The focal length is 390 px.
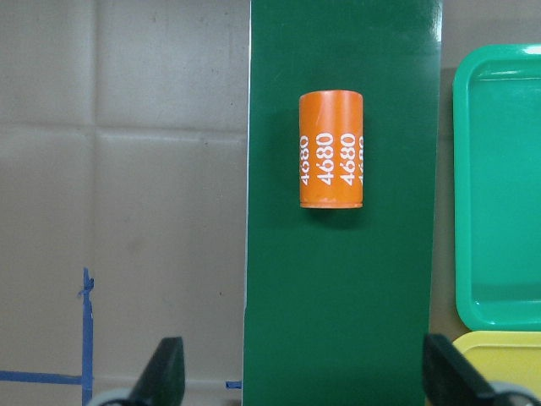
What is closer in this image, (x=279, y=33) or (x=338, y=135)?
(x=338, y=135)

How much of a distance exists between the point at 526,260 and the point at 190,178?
33.5 centimetres

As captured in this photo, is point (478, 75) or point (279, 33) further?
point (478, 75)

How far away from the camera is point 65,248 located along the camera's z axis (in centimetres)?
38.1

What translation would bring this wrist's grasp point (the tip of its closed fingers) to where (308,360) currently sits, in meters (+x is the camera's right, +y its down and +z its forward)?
(0.015, 0.068, 0.153)

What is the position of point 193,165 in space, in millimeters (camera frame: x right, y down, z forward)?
(-79, -34, 377)

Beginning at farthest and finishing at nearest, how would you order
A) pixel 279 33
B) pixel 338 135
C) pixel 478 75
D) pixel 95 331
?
1. pixel 95 331
2. pixel 478 75
3. pixel 279 33
4. pixel 338 135

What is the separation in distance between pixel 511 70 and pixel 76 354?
1.635ft

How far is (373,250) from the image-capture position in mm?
309

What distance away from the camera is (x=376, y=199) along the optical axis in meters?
0.307

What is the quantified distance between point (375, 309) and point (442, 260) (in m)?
0.111

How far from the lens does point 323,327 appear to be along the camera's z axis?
0.312 meters

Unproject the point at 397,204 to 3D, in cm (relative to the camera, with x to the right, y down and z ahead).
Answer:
(9.6, 0.3, 30.7)

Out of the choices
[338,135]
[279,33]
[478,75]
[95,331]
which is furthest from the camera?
[95,331]

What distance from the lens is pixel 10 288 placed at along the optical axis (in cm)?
38.3

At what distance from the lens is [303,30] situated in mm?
300

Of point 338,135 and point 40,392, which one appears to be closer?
point 338,135

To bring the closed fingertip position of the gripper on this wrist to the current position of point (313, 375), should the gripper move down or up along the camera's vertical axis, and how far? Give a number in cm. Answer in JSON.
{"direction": "down", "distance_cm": 8.0}

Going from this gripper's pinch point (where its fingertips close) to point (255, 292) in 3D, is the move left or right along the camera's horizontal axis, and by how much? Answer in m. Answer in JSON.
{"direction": "left", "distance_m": 0.027}

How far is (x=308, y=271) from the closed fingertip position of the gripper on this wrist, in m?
0.151

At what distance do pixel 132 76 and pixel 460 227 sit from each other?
1.104 feet

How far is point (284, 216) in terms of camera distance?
1.007 feet

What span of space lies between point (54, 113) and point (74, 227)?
11.1 centimetres

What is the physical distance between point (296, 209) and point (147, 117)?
0.178 metres

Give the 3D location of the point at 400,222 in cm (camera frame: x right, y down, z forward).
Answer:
(9.8, 1.7, 30.8)

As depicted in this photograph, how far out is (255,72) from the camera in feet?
0.988

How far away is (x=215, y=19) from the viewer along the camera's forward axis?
37.0 cm
